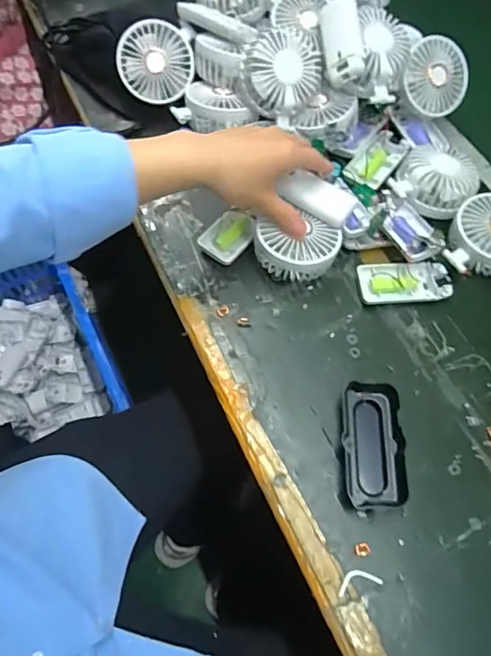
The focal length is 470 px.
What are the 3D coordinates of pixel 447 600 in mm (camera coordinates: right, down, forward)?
(161, 217, 373)

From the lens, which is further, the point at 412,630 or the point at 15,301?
the point at 15,301

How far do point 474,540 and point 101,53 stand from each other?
661mm

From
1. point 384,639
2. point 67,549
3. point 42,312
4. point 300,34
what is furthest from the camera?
point 42,312

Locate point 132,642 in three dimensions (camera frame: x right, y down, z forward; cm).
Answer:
(-10.8, 29.8, 44.5)

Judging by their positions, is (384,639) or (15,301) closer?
(384,639)

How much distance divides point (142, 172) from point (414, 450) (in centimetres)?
33.4

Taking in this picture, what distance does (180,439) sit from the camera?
2.034 feet

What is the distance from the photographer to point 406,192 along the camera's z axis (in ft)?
1.647

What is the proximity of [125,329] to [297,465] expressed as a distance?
0.879m

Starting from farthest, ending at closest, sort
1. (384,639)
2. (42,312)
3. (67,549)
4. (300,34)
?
(42,312) > (300,34) > (67,549) > (384,639)

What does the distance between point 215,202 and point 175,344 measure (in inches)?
26.96

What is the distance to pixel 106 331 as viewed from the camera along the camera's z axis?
121.1 cm

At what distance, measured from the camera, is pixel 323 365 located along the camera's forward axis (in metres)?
0.453

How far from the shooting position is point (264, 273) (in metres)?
0.493

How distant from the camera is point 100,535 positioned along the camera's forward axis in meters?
0.481

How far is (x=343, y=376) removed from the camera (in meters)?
0.447

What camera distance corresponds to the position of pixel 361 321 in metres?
0.473

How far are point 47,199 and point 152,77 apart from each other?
0.980 ft

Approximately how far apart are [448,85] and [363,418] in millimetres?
401

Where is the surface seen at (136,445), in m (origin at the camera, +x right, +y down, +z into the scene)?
(-0.140, 0.151, 0.604)

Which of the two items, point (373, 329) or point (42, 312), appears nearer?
point (373, 329)

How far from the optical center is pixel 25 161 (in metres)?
0.323
